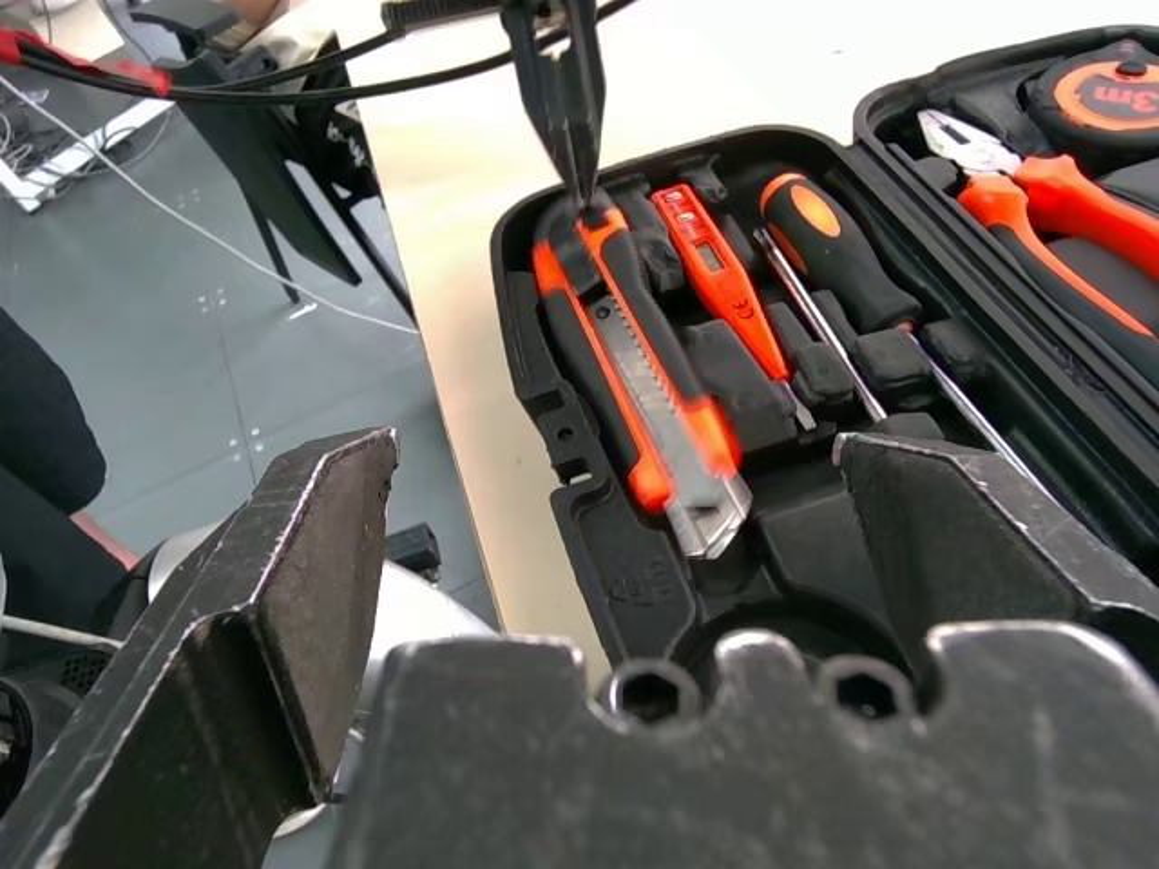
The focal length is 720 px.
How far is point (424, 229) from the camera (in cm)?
33.5
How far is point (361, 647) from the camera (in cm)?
8.2
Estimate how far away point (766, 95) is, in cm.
35.2
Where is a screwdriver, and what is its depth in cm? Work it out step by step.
Position in the image: (718, 276)
Opposite edges: (701, 298), (746, 276)
Apparent size = √((746 − 701)² + (298 − 276)²) = 50 px
Real size ≈ 1.7 cm
Depth = focal length × real size ÷ apparent size = 720 × 1.7 ÷ 50 = 24.5 cm
